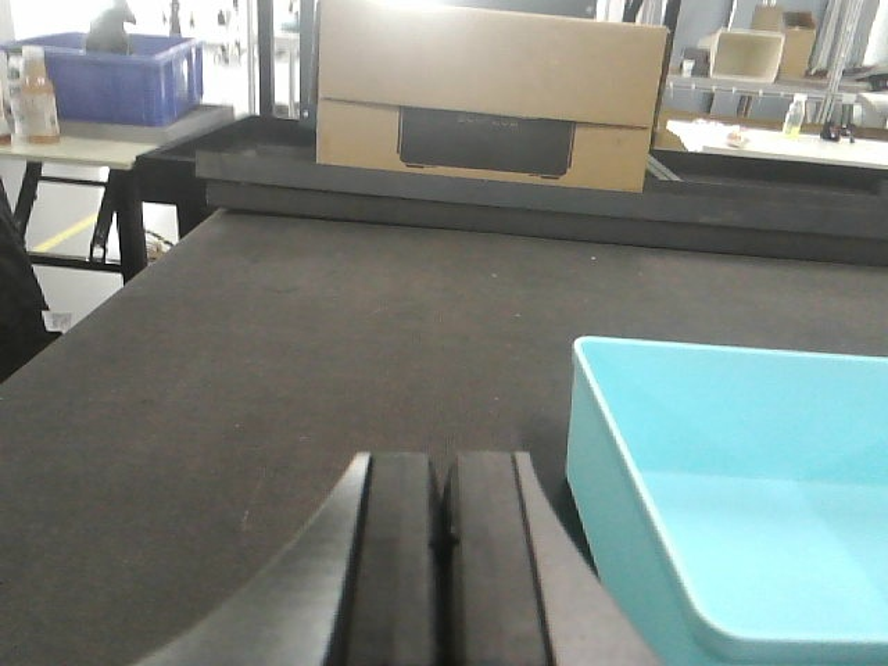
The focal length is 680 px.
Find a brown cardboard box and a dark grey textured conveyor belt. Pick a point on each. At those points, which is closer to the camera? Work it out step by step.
Brown cardboard box: at (486, 90), depth ≈ 92.6 cm
Dark grey textured conveyor belt: at (321, 335), depth ≈ 66.0 cm
Comparison: 66.0 < 92.6
Answer: dark grey textured conveyor belt
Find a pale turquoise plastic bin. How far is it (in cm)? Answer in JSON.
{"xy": [736, 486], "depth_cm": 49.0}
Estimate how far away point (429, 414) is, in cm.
54.8
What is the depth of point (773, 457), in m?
0.494
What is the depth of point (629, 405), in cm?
47.8
